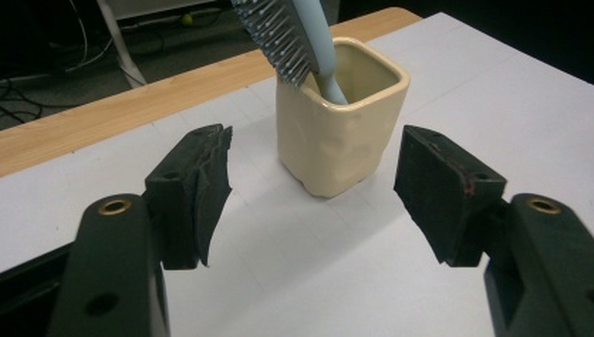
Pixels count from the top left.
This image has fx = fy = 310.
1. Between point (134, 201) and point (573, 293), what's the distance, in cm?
9.0cm.
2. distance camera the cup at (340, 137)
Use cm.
21.5cm.
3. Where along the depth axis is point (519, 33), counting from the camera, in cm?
60.8cm.
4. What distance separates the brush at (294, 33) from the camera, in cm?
17.9cm.
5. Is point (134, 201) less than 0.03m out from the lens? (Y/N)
N.
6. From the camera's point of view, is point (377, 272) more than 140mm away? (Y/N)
Y.
